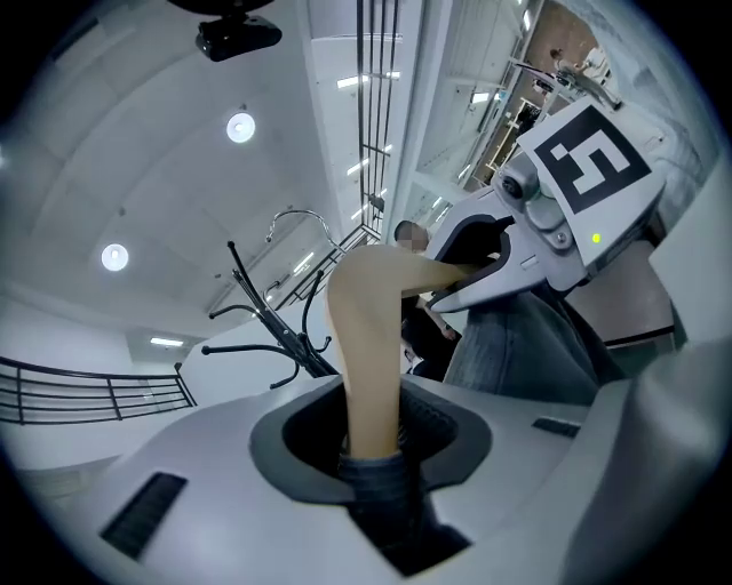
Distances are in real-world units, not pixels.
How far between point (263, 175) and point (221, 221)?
61.79 inches

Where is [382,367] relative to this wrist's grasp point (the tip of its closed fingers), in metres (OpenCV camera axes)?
(0.001, -0.013, -0.019)

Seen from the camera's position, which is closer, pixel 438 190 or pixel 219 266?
pixel 438 190

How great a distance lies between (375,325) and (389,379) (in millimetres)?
32

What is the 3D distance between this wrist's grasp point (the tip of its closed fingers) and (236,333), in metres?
3.398

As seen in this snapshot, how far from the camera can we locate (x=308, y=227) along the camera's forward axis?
589.7 centimetres

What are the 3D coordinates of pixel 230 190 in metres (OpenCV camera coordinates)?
(-3.198, -2.455, 3.086)

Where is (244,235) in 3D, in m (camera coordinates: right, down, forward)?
(-3.509, -1.676, 4.237)

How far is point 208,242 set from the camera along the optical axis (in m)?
3.428

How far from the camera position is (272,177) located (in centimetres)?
368.3

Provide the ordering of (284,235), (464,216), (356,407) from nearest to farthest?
(356,407) < (464,216) < (284,235)

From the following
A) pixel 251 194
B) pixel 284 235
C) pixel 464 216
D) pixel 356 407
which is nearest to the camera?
pixel 356 407

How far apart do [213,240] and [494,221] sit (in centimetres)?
546.0

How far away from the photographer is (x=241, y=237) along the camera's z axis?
164.85 inches

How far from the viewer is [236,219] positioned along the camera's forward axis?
3722 mm

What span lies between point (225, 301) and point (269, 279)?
1.770 m

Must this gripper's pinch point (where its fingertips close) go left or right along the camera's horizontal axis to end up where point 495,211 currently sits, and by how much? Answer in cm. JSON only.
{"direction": "right", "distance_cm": 9.8}

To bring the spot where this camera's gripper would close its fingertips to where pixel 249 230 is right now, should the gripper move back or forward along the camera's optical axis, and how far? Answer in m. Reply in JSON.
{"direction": "forward", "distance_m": 4.155}

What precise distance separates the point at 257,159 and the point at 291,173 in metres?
1.031

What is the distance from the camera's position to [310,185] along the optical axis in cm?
468.2

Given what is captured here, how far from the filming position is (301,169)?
4.072m

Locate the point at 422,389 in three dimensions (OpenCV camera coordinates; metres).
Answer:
(0.027, 0.046, 0.076)

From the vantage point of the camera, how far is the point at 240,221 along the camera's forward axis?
3.853 metres

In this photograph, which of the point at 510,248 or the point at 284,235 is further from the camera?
the point at 284,235

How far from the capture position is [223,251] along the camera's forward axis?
3.970 m

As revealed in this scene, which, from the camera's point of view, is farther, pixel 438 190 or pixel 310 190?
pixel 310 190

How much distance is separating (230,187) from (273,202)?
133.0 cm
